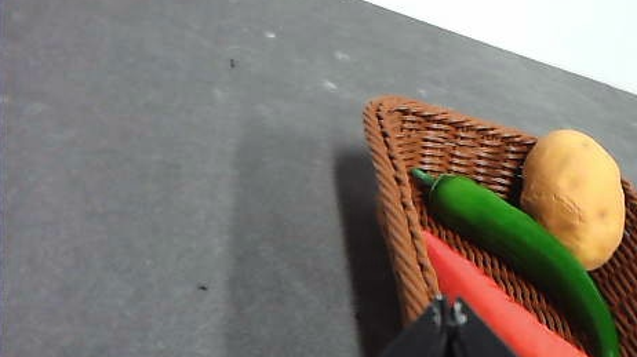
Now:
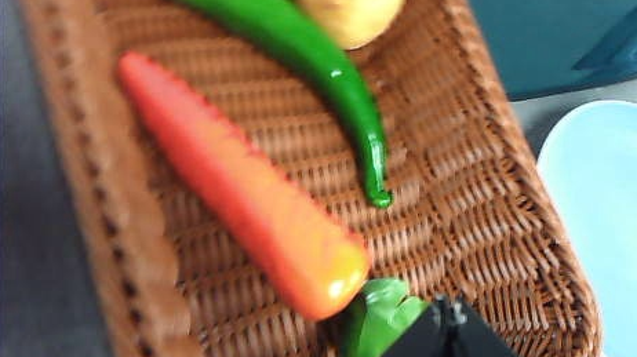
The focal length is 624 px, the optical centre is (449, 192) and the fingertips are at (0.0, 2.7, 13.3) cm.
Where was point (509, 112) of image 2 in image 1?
out of view
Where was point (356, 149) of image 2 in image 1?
[592, 340]
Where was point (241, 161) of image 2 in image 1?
[507, 303]
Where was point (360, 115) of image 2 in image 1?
[596, 307]
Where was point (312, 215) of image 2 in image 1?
[571, 348]
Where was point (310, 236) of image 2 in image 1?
out of view
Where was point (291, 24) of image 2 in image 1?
[539, 236]
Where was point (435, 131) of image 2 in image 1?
out of view
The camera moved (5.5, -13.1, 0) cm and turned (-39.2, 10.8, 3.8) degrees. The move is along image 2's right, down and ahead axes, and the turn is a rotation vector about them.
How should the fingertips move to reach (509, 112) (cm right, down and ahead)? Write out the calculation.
In image 1: out of view, so can't triangulate
Depth by eye: about 31.7 cm
Right of the camera = (x - centre x) * depth / focal length = (509 - 449) * 31.7 / 624 = 3.0 cm
Down from the camera = (y - centre y) * depth / focal length = (112 - 192) * 31.7 / 624 = -4.1 cm
Offset = (right, down, depth) - fingertips = (3.0, -4.1, 31.7) - (0.0, 2.7, 13.3) = (3.0, -6.8, 18.4) cm
Between the fingers? no
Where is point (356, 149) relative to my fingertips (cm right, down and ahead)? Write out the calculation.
In image 1: (592, 340)
Lens distortion: small
Corrected for the turn = (592, 340) rotated by (39.2, -10.8, -3.8) degrees = (469, -116)
Shift in y = -116 - 149 = -265 px
Pixels from centre = -116 - 192 = -308 px
Depth = (focal length * move down - pixels from centre * move ahead) / shift = (624 * (-13.1) - (-308) * 0) / (-265) = (-8174.4 - 0) / (-265) = -8174.4 / (-265) = 30.8 cm
Right of the camera = (x - centre x) * depth / focal length = (356 - 449) * 30.8 / 624 = -4.6 cm
Down from the camera = (y - centre y) * depth / focal length = (149 - 192) * 30.8 / 624 = -2.1 cm
Offset = (right, down, depth) - fingertips = (-4.6, -2.1, 30.8) - (0.0, 2.7, 13.3) = (-4.6, -4.8, 17.5) cm
Between the fingers? no
